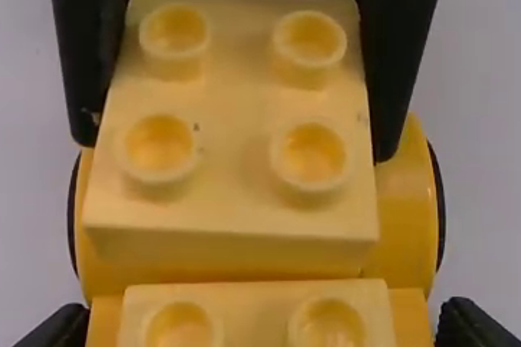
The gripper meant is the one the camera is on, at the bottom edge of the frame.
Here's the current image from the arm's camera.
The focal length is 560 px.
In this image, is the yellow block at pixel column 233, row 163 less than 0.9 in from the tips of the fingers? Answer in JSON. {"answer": false}
